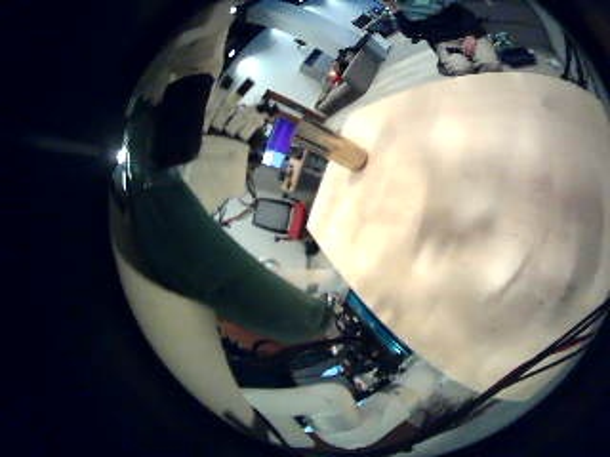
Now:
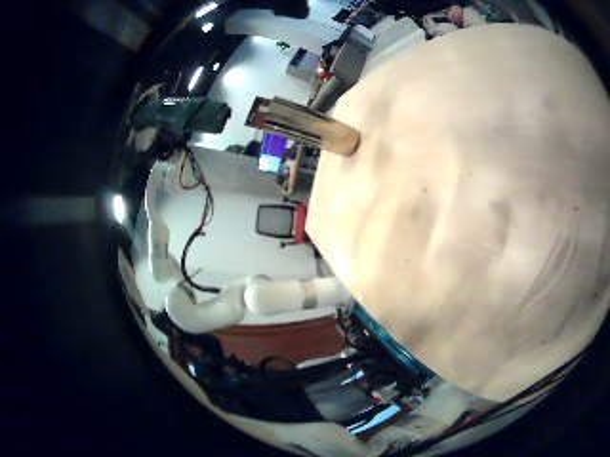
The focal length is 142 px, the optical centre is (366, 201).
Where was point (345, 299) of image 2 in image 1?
[340, 289]
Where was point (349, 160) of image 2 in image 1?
[356, 175]
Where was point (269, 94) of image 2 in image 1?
[281, 89]
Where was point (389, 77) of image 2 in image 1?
[399, 107]
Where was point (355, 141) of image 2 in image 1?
[363, 160]
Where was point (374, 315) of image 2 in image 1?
[365, 301]
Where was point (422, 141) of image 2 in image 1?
[415, 173]
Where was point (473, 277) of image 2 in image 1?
[439, 272]
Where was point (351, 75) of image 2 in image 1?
[362, 83]
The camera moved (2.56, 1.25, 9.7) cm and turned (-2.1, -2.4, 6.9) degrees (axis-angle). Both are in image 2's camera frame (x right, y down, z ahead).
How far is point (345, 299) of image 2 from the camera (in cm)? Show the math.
In image 1: (340, 289)
Lens distortion: too large to triangulate
Depth ~ 40.2 cm
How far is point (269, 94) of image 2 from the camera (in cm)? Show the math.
In image 1: (281, 89)
Lens distortion: too large to triangulate
Depth ~ 267.4 cm
